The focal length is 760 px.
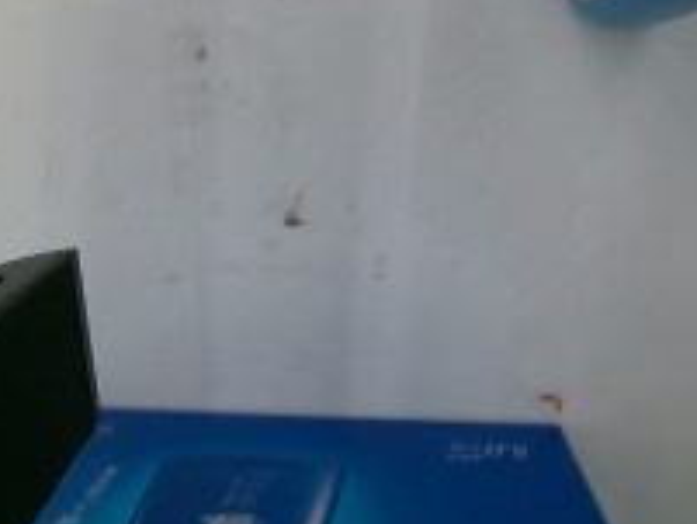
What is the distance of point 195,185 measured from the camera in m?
0.315

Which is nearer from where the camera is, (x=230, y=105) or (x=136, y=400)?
(x=230, y=105)

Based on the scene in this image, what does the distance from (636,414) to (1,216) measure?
28.4 centimetres

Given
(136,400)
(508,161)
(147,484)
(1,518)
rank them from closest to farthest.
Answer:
(1,518), (147,484), (508,161), (136,400)

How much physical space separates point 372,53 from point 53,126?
134 millimetres

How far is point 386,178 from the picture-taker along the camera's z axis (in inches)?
12.19

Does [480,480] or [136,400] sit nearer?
[480,480]

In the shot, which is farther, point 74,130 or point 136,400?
point 136,400

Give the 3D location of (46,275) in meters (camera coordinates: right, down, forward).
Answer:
(-0.036, 0.002, 0.091)

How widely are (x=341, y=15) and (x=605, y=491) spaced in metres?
0.234

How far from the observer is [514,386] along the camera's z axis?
0.323m

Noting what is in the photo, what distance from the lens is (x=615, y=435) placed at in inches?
12.80

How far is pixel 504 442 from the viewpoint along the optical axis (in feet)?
1.000

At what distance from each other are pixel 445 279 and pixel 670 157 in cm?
10.5

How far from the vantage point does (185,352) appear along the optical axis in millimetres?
329

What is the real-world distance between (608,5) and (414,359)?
0.524 ft

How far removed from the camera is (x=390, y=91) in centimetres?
30.3

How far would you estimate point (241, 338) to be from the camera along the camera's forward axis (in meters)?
0.326

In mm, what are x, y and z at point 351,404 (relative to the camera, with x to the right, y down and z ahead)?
(2, 62, 329)

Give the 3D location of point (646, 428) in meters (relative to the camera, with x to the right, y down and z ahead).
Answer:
(0.131, 0.073, 0.324)

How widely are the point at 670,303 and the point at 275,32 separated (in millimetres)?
198

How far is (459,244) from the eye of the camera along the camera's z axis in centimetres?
31.3

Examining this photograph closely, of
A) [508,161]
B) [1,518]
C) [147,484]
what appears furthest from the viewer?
[508,161]
